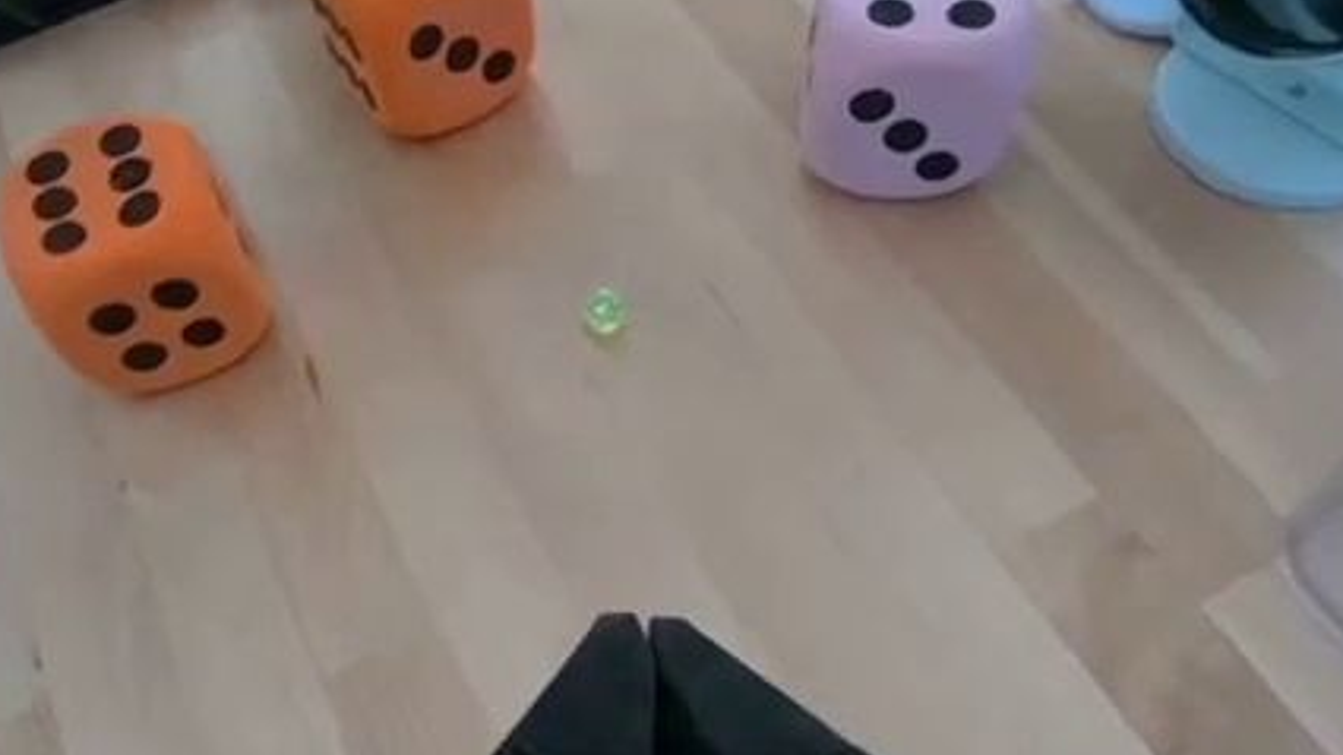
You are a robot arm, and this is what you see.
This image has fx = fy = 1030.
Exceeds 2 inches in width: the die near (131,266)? yes
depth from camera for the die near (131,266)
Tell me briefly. About 14.5 inches.
